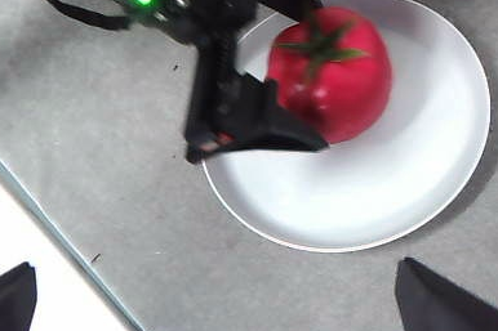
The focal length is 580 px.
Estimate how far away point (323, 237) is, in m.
0.360
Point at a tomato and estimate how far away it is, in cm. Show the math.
Position in the image: (330, 77)
Opposite edges: (297, 25), (371, 123)
Apparent span = √((371 - 297)² + (123 - 25)²) = 123 px
Real span ≈ 7.6 cm
Distance from the camera = focal length · real span / apparent span = 580 · 7.6 / 123 = 35.8 cm
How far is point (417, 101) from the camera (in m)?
0.376
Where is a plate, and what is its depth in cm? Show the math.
Position in the image: (401, 180)
Opposite edges: (284, 244), (445, 19)
Apparent span = √((445 - 284)² + (244 - 19)²) = 277 px
Real span ≈ 17.7 cm
Distance from the camera = focal length · real span / apparent span = 580 · 17.7 / 277 = 37.1 cm
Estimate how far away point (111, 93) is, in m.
0.477
